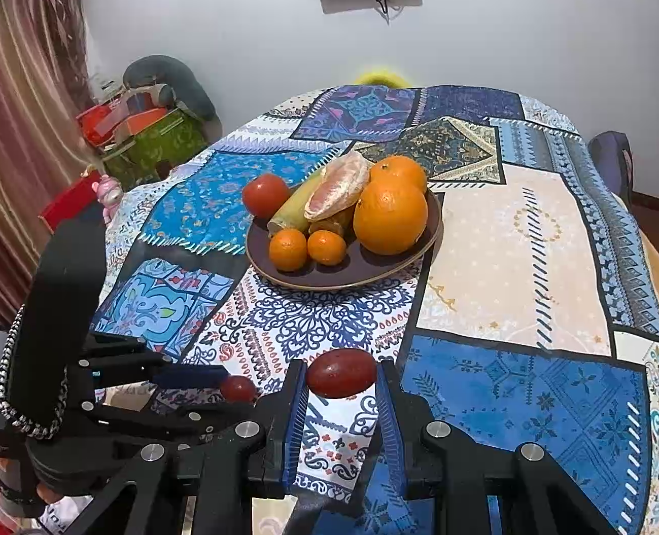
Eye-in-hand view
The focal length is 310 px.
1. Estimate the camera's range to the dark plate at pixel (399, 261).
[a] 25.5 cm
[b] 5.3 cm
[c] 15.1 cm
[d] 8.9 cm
[a] 25.5 cm
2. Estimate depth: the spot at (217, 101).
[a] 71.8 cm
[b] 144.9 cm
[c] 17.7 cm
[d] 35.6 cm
[b] 144.9 cm
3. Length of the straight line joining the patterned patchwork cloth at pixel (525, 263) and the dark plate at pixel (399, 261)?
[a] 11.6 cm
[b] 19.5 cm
[a] 11.6 cm
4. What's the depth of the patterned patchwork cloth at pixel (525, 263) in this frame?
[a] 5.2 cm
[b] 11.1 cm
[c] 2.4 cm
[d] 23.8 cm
[d] 23.8 cm
